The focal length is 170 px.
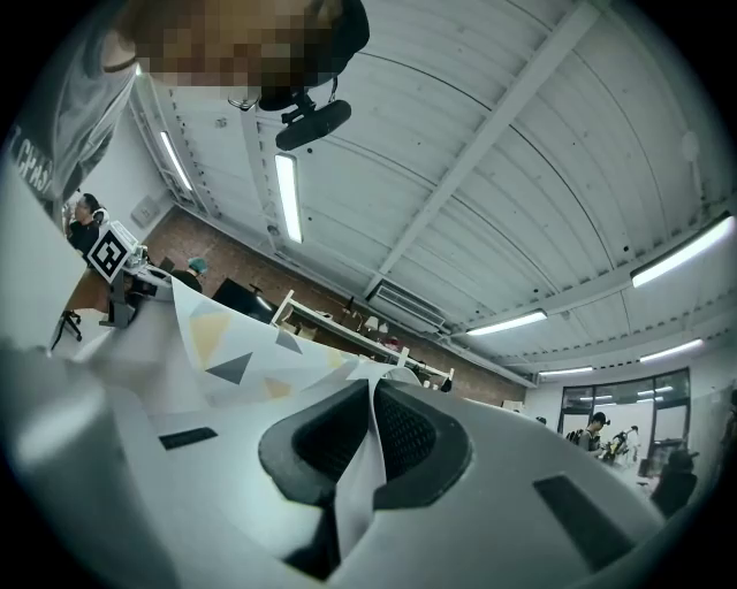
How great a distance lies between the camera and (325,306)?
3.247 m

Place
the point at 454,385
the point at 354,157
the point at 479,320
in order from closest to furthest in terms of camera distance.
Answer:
the point at 354,157 < the point at 479,320 < the point at 454,385

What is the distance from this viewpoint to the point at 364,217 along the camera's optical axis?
1.948 meters

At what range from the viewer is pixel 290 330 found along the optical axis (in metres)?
2.449

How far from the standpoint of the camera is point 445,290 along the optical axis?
2.507 m

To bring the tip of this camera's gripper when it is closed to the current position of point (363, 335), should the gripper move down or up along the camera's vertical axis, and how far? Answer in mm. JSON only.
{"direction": "down", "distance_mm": 626}

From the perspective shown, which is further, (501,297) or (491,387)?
(491,387)

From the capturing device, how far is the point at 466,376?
3.543 meters

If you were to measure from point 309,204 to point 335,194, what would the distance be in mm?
488

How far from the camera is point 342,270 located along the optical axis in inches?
128.10

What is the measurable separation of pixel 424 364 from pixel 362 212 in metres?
2.448

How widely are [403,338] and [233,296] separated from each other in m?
3.215

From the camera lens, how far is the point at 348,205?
1.876 meters

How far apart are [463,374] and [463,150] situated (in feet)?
13.625

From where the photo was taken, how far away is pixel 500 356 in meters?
3.678

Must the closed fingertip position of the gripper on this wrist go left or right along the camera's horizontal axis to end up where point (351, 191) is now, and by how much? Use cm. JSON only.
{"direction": "left", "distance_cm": 17.0}

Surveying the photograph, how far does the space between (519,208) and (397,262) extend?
5.237ft

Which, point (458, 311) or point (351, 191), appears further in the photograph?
point (458, 311)

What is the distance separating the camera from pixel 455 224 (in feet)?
5.084

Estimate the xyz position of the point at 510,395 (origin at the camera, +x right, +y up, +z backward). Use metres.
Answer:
(3.985, -2.783, -3.682)

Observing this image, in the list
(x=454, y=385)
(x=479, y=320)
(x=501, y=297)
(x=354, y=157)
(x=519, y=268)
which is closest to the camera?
(x=354, y=157)

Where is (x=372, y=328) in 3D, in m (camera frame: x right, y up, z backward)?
(0.064, -0.512, -2.713)

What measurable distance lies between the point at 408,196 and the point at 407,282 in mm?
1463

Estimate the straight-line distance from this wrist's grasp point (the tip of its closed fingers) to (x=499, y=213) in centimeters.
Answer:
179.3

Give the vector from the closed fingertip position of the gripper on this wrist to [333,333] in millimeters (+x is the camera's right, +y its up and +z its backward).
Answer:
(-632, -624, -2998)

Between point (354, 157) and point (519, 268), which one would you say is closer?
point (354, 157)

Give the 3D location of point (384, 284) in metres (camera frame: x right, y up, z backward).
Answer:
(0.248, 0.180, -2.754)
